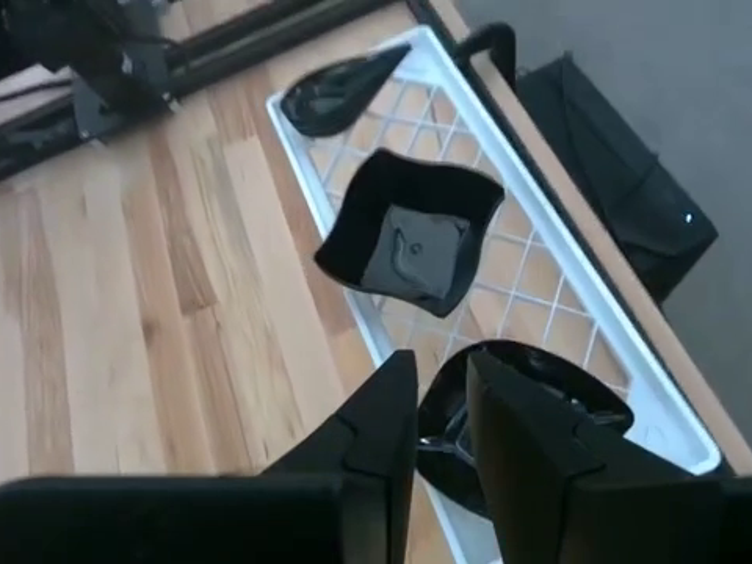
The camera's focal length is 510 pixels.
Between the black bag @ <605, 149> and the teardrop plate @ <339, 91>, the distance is 723 mm.
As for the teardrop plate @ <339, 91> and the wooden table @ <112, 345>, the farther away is the wooden table.
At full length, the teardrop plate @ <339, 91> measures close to 86 mm.
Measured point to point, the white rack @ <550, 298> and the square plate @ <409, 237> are 94 mm apart.
